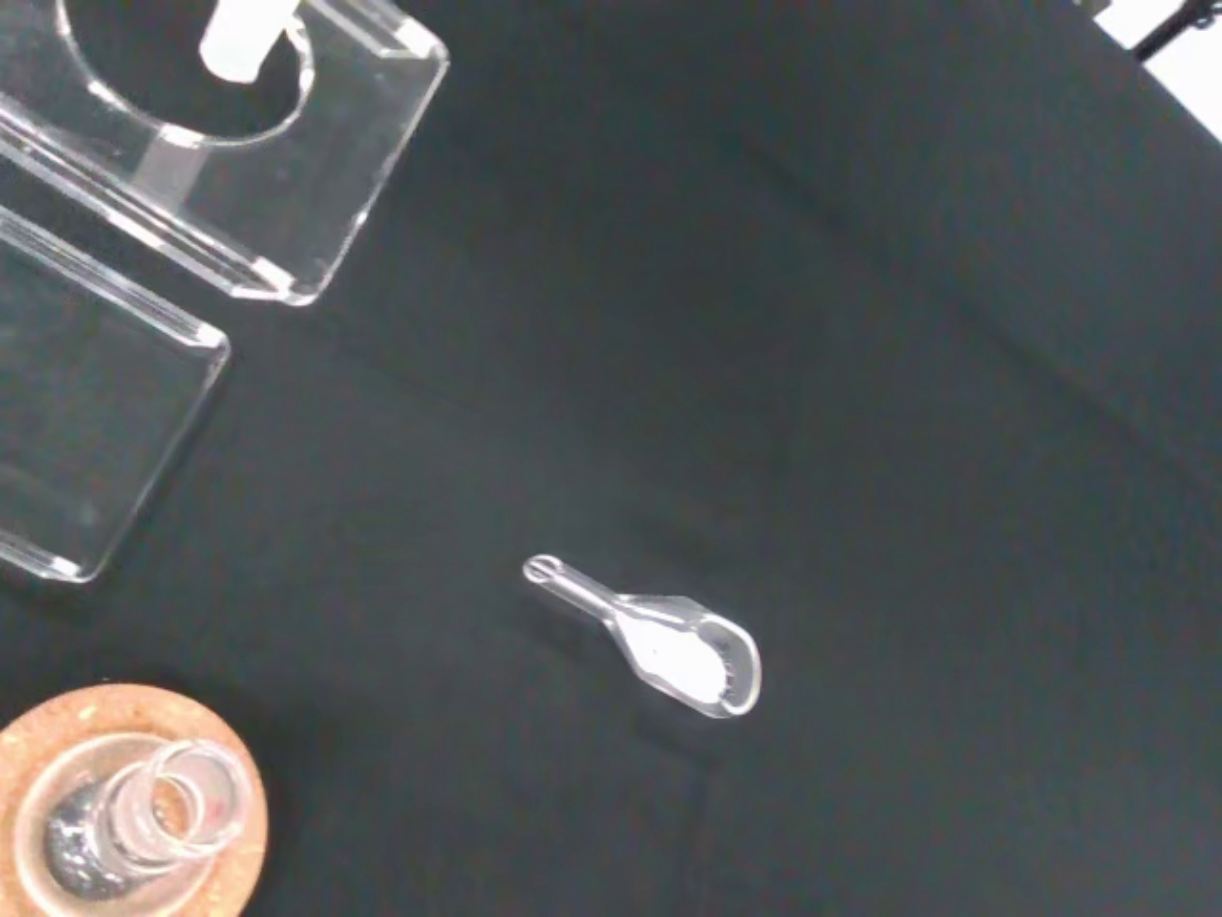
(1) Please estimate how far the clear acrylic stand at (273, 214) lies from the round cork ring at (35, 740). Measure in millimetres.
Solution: Roughly 170 mm
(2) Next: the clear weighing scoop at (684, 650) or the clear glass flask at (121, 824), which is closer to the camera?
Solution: The clear glass flask
